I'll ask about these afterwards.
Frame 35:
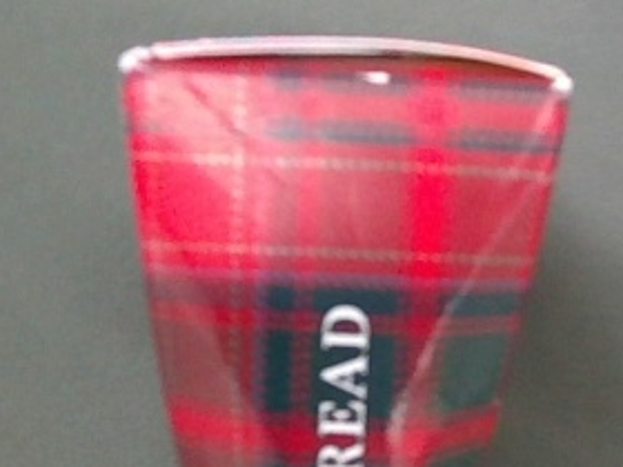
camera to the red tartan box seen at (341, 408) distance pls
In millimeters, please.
88 mm.
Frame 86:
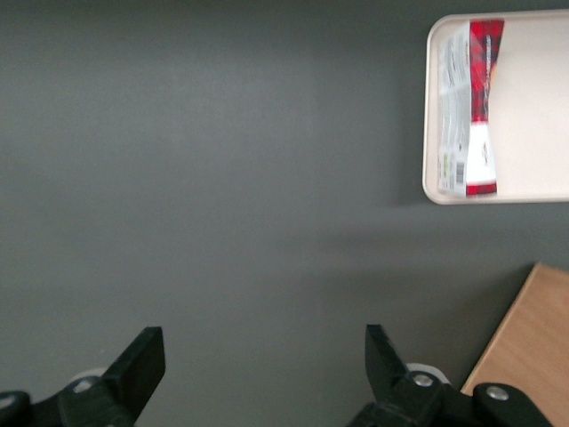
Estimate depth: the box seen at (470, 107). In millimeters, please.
427 mm.
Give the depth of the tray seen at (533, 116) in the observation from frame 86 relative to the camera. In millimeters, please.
513 mm.
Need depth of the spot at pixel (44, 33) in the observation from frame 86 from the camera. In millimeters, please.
511 mm.
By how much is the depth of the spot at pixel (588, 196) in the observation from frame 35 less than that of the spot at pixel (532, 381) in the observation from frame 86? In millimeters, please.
273 mm.
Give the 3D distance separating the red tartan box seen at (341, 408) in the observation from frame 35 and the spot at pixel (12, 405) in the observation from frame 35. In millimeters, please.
167 mm.
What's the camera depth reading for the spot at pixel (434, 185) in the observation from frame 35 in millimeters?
86 mm.
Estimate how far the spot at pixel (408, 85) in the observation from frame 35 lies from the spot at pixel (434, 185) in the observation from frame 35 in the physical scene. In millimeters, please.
10 mm.
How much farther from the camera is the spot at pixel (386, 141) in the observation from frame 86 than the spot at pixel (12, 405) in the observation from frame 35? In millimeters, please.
294 mm.
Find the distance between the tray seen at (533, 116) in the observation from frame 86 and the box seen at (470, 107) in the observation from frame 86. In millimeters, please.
165 mm.
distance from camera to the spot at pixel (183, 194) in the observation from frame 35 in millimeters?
90 mm.
